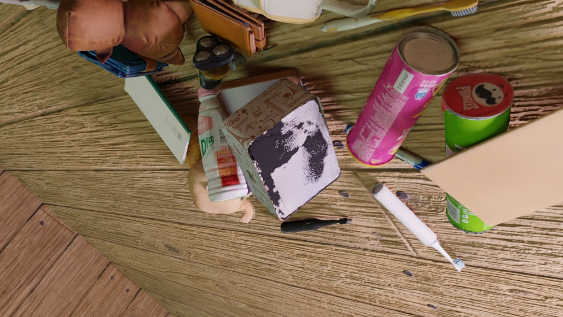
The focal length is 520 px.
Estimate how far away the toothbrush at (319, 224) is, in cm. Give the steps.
Opposite edges: (280, 228), (351, 220)
True span parallel to the image plane: about 15.0 cm
Span in pixels = sqrt((351 - 280)^2 + (228 - 220)^2) = 71 px
Depth = focal length * true span / span in pixels = 520 * 15.0 / 71 = 109.9 cm
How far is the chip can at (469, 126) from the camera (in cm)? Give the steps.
Opposite edges: (478, 72), (478, 232)
True span parallel to the image plane: about 20.0 cm
Span in pixels = 232 - 72 = 160 px
Depth = focal length * true span / span in pixels = 520 * 20.0 / 160 = 65.0 cm
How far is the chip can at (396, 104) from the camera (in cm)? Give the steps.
Opposite edges: (440, 29), (367, 165)
True span parallel to the image plane: about 19.3 cm
Span in pixels = sqrt((440 - 367)^2 + (165 - 29)^2) = 154 px
Depth = focal length * true span / span in pixels = 520 * 19.3 / 154 = 65.2 cm
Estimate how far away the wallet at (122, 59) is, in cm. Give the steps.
Opposite edges: (78, 52), (167, 65)
True span parallel to the image plane: about 15.5 cm
Span in pixels = sqrt((167 - 78)^2 + (65 - 52)^2) = 90 px
Depth = focal length * true span / span in pixels = 520 * 15.5 / 90 = 89.6 cm
